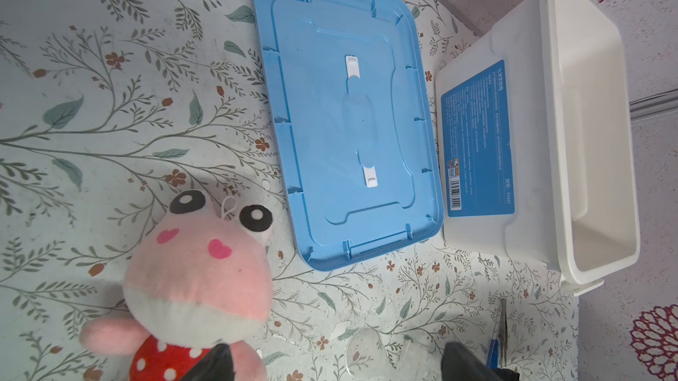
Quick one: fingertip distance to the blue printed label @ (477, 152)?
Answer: Roughly 0.344 m.
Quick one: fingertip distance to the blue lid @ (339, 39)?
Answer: Roughly 0.356 m.
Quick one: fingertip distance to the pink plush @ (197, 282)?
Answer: Roughly 0.125 m.
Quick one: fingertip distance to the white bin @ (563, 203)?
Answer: Roughly 0.285 m.
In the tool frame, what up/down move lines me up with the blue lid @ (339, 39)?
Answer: 0.130 m up.
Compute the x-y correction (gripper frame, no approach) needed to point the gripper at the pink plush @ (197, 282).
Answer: 0.096 m to the left; 0.030 m down.
